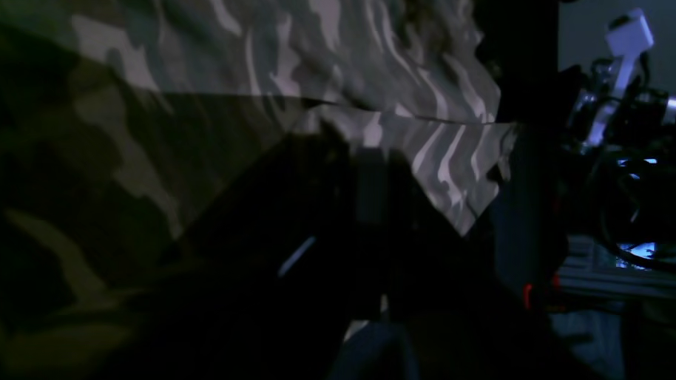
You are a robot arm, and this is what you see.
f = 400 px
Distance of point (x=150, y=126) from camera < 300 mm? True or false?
True
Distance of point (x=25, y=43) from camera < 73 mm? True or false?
False
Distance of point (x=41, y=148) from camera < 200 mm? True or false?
True
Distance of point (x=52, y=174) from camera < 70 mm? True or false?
False
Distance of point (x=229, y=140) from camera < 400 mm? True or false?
True
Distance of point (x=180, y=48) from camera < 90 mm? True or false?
False
